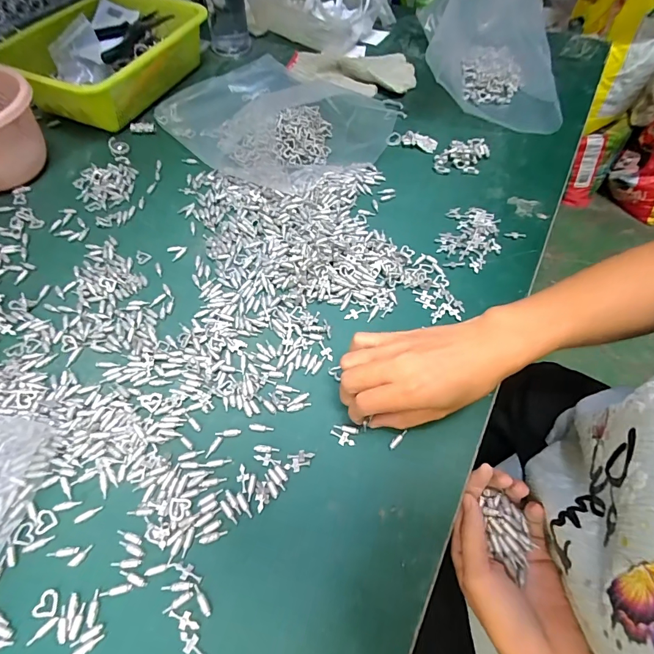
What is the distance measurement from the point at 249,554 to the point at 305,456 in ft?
0.250

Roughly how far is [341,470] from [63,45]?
2.321 ft

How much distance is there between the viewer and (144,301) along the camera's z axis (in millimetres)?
382

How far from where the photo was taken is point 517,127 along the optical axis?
0.526m

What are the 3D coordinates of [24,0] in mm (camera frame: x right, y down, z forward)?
(-596, -642, 769)

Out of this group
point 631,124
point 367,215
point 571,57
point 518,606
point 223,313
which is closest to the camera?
point 518,606

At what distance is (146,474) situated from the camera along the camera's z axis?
28.7cm

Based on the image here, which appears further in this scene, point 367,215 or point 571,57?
point 571,57

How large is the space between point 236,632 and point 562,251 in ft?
5.386

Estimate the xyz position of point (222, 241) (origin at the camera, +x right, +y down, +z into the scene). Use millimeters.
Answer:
(-114, -93, 422)

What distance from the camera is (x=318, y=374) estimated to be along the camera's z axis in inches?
13.18

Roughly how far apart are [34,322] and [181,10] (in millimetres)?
566

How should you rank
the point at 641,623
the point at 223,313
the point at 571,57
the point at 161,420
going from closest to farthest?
the point at 641,623 < the point at 161,420 < the point at 223,313 < the point at 571,57

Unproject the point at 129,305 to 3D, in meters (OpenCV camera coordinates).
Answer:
(-0.195, -0.021, 0.379)

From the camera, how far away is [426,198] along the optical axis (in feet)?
1.507

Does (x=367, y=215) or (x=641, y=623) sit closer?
(x=641, y=623)

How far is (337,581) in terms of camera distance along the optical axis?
0.827 feet

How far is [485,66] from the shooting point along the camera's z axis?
1.946 feet

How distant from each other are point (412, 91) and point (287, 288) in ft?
1.366

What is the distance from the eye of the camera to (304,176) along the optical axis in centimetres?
48.0

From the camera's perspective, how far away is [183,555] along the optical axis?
260 mm

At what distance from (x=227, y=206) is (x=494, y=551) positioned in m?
0.424
